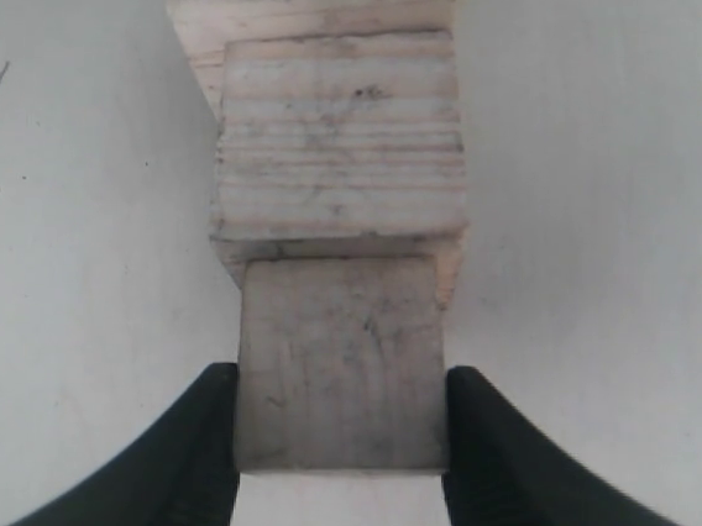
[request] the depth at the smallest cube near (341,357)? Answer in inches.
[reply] 4.5 inches
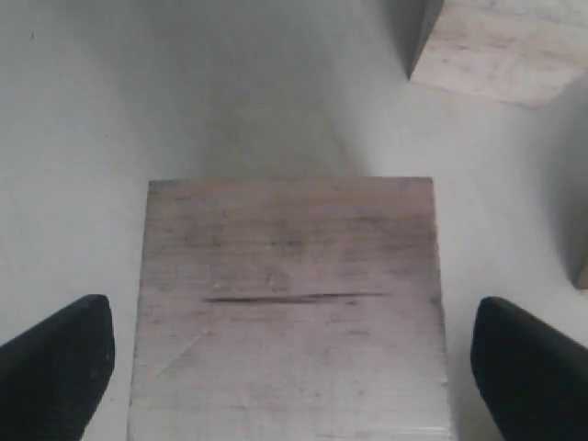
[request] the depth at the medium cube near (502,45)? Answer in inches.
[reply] 6.7 inches
